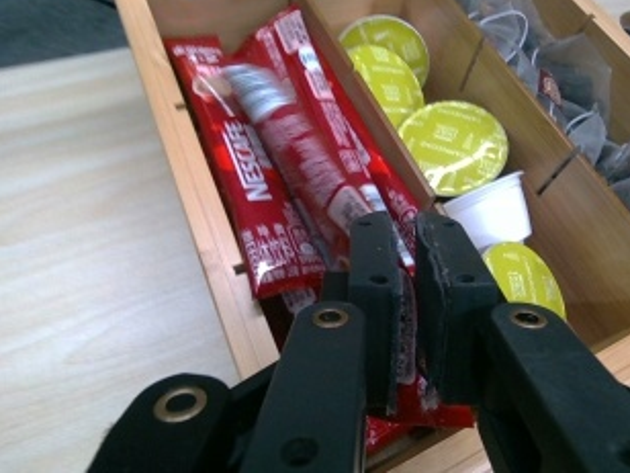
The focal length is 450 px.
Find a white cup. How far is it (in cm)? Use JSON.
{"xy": [489, 209], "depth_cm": 18.9}
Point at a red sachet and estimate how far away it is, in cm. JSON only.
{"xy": [281, 254], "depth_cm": 13.8}
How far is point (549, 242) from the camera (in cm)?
20.8
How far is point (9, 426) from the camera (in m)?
0.169
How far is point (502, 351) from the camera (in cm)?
6.8
